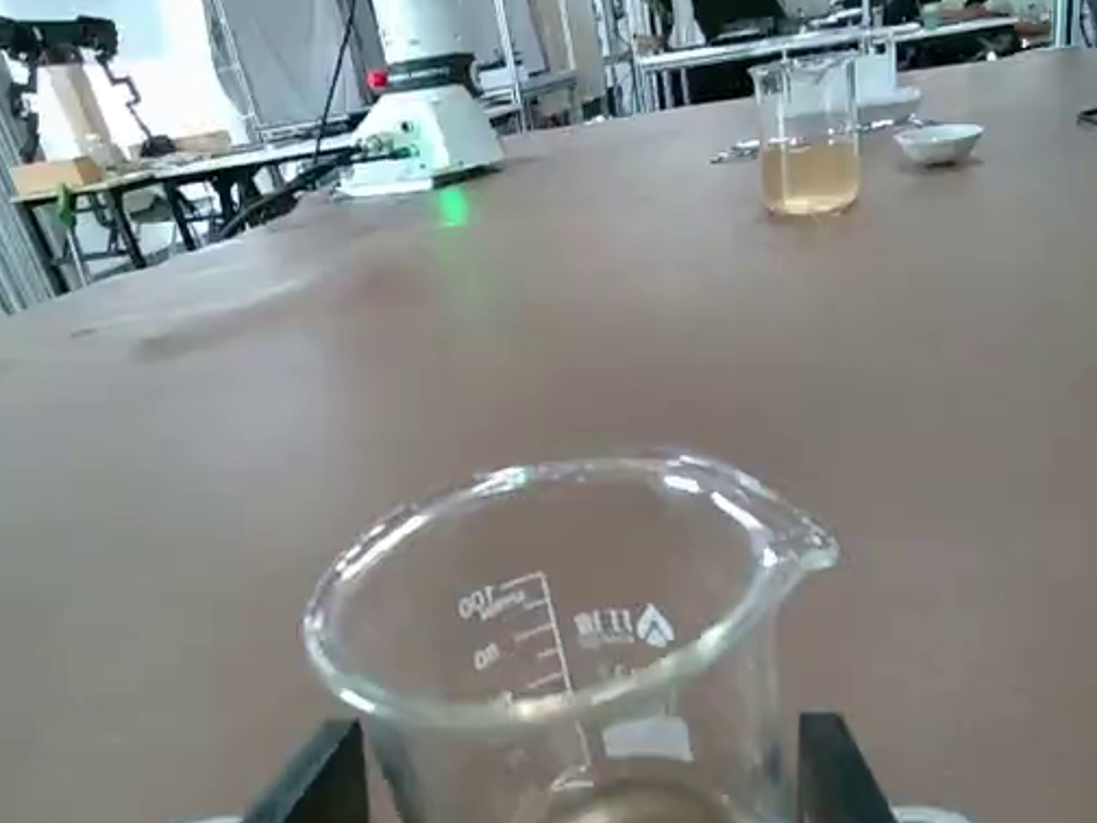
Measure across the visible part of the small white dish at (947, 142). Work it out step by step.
Actual span: about 5.9 cm
Edges: (900, 144), (976, 144)
Span in pixels = 976 - 900 = 76 px
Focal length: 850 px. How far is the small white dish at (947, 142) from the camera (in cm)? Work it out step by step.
Distance from the camera = focal length * actual span / span in pixels = 850 * 5.9 / 76 = 66.0 cm
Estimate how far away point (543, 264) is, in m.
0.586
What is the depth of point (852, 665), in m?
0.183
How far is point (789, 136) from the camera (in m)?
0.585
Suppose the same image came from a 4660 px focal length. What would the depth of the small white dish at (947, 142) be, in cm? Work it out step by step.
Distance from the camera = focal length * actual span / span in pixels = 4660 * 5.9 / 76 = 361.8 cm
